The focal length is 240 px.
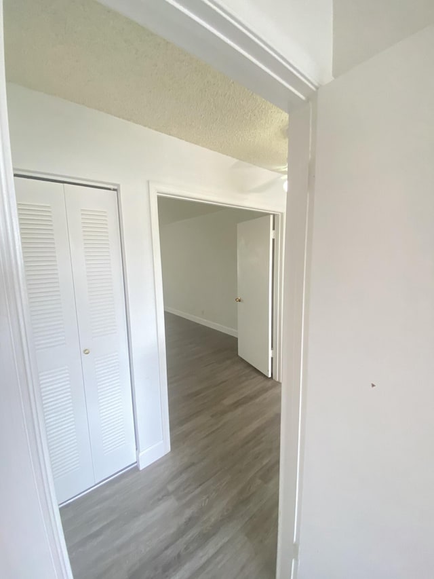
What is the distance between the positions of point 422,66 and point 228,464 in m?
2.21

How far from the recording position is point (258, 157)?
2027mm

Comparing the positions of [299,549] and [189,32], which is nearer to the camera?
[189,32]

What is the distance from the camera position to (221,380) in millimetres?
2898

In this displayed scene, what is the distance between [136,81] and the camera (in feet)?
3.71

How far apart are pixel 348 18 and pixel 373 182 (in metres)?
0.48

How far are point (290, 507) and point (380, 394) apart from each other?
2.25 ft

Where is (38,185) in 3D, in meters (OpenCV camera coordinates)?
(-0.95, -0.56, 1.26)

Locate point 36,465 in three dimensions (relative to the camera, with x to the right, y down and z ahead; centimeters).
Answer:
(-30, 29, 39)

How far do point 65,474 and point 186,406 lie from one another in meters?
1.14

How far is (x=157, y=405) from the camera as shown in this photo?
1.76 m

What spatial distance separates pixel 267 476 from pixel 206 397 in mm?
1026

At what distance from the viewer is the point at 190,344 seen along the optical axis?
4.03 metres

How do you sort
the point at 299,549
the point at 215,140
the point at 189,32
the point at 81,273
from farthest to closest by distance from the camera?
the point at 215,140 → the point at 81,273 → the point at 299,549 → the point at 189,32

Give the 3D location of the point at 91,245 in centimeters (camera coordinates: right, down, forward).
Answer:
(-77, -27, 143)

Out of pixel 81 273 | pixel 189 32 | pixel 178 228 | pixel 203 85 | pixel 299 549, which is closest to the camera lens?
pixel 189 32

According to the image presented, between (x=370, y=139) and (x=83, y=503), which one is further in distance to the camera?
(x=83, y=503)

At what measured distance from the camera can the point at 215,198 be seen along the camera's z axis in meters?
1.91

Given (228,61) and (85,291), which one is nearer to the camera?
(228,61)

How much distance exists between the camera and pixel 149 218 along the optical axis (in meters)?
1.59

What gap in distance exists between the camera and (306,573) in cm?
90

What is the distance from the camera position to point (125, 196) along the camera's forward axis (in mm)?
1486

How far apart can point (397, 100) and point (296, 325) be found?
0.66m
